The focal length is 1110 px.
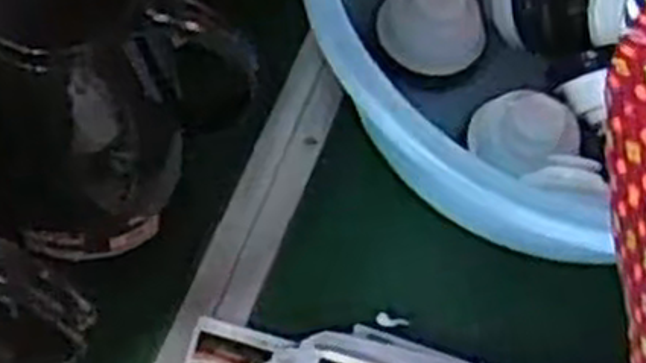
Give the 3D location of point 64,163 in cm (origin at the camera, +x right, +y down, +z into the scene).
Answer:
(-14.5, -1.0, 61.5)

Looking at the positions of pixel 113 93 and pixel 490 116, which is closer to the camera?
pixel 113 93

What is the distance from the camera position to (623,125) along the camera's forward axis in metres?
0.385

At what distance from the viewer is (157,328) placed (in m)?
0.653

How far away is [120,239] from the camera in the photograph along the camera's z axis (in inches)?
24.95

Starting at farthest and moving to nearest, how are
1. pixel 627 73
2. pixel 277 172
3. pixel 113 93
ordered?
pixel 277 172
pixel 113 93
pixel 627 73

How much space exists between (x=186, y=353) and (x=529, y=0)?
333mm

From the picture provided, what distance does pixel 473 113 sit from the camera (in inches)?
28.90

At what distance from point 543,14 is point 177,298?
31.6 centimetres

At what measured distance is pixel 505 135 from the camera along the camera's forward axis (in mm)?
696

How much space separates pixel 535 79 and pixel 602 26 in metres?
0.055

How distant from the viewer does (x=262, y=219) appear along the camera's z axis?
69.0 centimetres

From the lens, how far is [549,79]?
735 mm

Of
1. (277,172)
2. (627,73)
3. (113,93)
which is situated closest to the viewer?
(627,73)

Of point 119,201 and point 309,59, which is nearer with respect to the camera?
point 119,201

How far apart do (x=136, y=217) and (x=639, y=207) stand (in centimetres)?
32.7

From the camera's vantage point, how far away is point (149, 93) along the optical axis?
0.617 meters

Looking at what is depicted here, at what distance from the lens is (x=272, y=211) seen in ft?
2.272

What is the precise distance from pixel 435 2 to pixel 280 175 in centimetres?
15.1

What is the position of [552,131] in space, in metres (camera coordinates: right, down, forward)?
(0.140, -0.031, 0.690)

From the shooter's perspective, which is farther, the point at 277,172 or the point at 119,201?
the point at 277,172

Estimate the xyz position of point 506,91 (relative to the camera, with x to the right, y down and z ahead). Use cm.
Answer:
(11.9, -5.8, 72.9)

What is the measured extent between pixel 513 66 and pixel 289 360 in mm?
262
